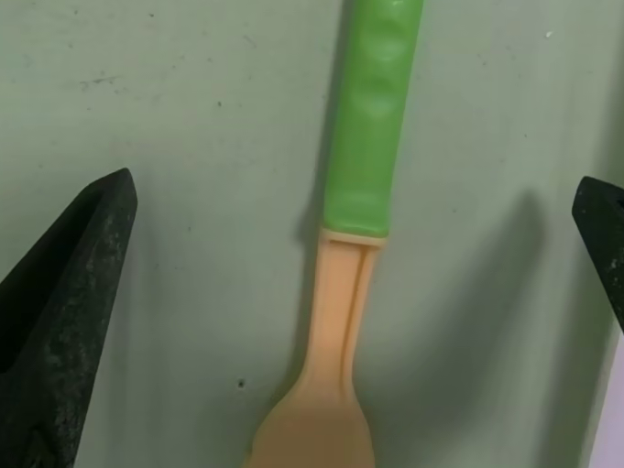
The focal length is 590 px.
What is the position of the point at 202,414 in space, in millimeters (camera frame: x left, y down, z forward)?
(28, 45, 150)

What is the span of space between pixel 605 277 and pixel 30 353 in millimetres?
98

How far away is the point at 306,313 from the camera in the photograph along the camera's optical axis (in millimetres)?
144

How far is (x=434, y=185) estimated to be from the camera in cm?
13.7

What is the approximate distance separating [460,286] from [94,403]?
0.095 meters

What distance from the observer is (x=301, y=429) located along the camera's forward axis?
136mm

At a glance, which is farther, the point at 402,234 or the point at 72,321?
the point at 402,234

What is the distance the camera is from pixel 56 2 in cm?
12.4

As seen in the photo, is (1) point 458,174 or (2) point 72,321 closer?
(2) point 72,321

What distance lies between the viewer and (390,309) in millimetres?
145

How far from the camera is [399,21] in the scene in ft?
0.393

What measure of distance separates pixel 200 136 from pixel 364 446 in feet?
0.268

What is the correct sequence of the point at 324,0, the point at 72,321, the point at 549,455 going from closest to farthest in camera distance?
the point at 72,321
the point at 324,0
the point at 549,455

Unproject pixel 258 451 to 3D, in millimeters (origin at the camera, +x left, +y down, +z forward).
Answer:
(12, 51, 139)

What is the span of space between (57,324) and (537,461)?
0.130 meters

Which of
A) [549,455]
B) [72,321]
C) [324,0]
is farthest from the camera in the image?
[549,455]

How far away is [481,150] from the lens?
0.445 ft

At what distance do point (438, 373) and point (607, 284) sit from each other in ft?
0.171

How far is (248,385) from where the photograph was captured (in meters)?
0.148

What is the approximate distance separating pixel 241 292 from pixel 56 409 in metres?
0.065

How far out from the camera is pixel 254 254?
140mm

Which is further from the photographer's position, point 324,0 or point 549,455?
point 549,455

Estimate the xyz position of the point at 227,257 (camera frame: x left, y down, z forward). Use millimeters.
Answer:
(20, 5, 140)
